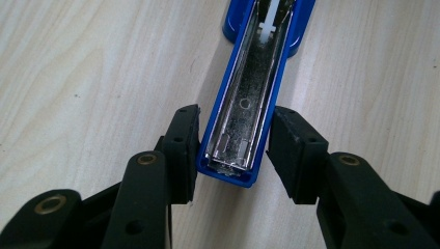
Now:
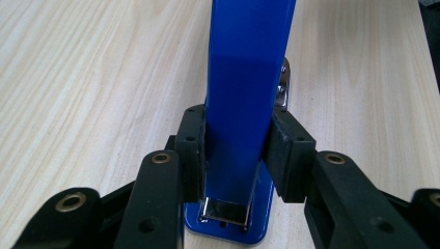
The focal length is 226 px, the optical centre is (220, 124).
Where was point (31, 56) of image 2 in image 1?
out of view
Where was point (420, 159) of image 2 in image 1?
out of view
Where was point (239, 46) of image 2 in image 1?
moved
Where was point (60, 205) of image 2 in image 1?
on the gripper
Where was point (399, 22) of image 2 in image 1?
out of view
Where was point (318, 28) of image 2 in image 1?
out of view
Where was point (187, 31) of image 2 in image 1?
out of view
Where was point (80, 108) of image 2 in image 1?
out of view
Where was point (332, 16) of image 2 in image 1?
out of view
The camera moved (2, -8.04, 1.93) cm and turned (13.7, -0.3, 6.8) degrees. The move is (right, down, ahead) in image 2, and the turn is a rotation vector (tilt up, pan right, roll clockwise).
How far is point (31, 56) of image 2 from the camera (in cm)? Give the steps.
Match in image 1: out of view, so can't triangulate
Estimated depth: about 18.8 cm
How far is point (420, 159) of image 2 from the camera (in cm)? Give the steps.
Match in image 1: out of view, so can't triangulate
Estimated depth: about 15.2 cm
